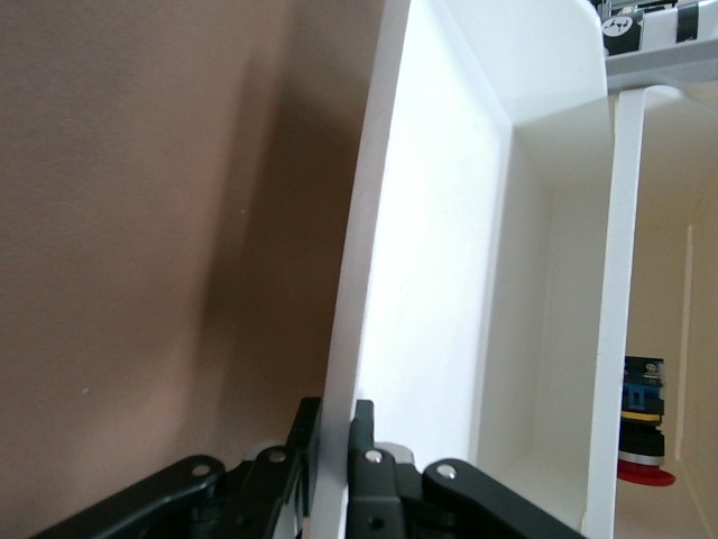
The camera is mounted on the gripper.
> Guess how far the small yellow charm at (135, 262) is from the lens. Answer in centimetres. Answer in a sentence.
This image doesn't seem to have a small yellow charm in it.
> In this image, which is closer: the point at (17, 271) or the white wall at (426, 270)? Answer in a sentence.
The point at (17, 271) is the nearer one.
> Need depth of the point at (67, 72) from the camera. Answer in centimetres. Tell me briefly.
Approximately 13.5 cm.
